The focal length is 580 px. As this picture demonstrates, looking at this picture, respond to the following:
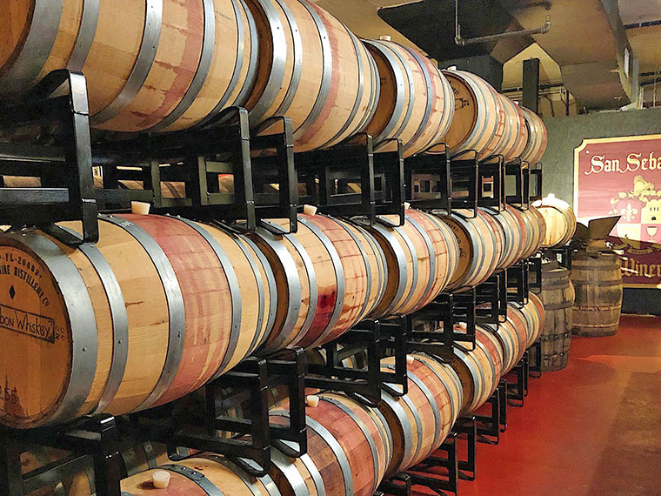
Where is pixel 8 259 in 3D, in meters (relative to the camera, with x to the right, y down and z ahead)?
(-0.69, 0.03, 1.24)

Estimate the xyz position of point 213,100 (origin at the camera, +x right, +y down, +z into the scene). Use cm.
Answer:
(-34, -43, 170)

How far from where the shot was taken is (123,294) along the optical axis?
1.30m

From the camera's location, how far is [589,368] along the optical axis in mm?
6555

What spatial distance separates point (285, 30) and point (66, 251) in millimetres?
1072

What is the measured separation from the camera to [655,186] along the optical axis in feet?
30.5

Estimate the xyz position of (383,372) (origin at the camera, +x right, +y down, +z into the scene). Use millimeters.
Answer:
(267, 630, 2966)

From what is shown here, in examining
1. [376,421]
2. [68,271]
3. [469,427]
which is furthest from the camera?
[469,427]

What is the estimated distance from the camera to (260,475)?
1.93 meters

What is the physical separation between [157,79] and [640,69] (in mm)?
11810

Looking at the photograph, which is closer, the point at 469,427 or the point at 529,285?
the point at 469,427

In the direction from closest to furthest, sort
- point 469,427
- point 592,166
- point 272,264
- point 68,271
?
point 68,271
point 272,264
point 469,427
point 592,166

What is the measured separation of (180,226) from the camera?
1.63m

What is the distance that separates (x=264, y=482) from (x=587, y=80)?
7.78 m

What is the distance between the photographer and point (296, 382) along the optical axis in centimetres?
205

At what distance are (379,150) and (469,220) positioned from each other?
3.85 ft

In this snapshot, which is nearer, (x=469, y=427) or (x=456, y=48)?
(x=469, y=427)

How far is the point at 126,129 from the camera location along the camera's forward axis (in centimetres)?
162

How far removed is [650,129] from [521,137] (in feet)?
18.0

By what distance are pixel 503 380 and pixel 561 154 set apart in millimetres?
6108

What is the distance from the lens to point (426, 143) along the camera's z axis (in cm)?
313

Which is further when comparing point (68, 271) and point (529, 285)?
point (529, 285)

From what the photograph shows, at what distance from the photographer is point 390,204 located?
281cm
